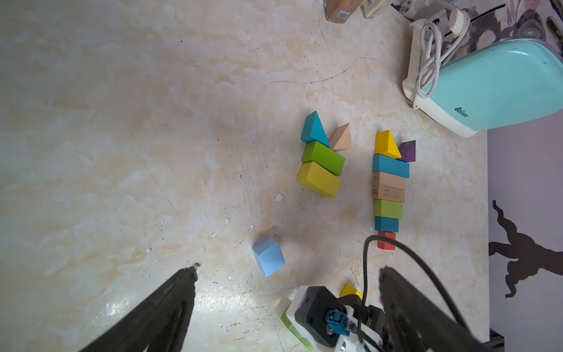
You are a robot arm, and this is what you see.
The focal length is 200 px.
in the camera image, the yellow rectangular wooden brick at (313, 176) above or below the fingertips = above
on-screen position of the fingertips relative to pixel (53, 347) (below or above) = above
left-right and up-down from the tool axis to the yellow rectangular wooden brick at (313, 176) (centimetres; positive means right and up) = (4.6, -5.3)
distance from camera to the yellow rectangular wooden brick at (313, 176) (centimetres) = 29.0
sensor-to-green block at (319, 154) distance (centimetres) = 29.6
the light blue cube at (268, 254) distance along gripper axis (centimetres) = 11.5
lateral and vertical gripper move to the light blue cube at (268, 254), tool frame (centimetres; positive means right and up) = (-1.8, -11.7)
